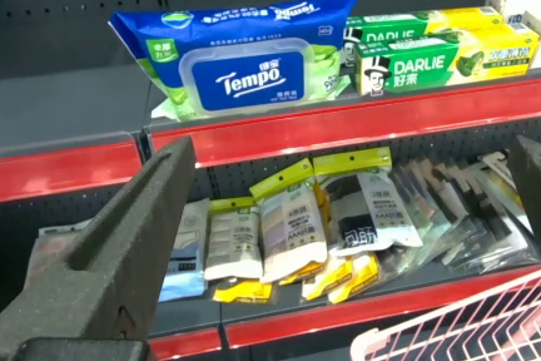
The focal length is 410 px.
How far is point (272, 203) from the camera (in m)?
0.831
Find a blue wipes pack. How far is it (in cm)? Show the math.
Pixel: (237, 60)
Edge pixels: (233, 9), (243, 112)
Span in pixels = √((243 − 233)² + (112 − 9)²) = 103 px
Real span ≈ 10.0 cm
Depth = focal length × real span / span in pixels = 410 × 10.0 / 103 = 39.8 cm
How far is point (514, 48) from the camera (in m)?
0.479
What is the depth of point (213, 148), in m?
0.421
